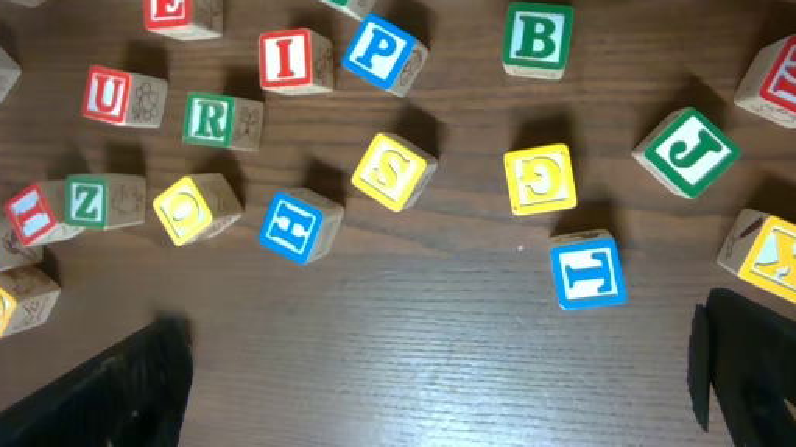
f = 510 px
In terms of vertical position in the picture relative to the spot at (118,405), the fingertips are further up.
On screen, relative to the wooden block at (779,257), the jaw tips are lower.
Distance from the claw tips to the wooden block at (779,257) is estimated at 0.192 meters.
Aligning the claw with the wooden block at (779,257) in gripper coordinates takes 0.149 meters right and 0.054 meters down.
